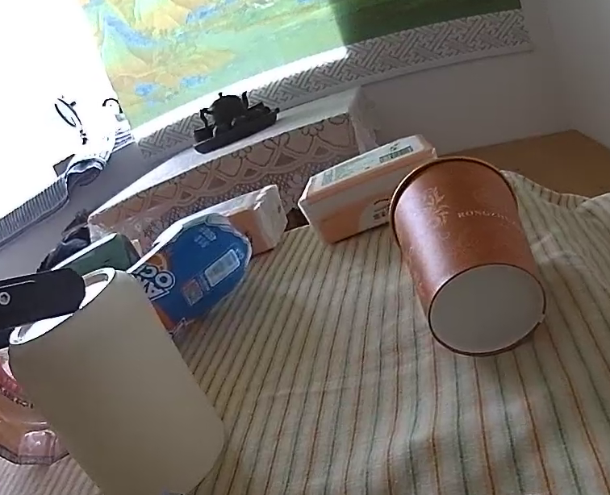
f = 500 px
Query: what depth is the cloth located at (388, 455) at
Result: Around 173 millimeters.
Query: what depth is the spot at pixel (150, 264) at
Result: Around 334 millimeters.
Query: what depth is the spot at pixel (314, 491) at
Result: Around 178 millimeters.
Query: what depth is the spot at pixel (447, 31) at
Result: Around 1559 millimeters.
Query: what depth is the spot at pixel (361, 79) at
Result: Around 1674 millimeters.
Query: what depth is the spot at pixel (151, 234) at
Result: Around 1222 millimeters.
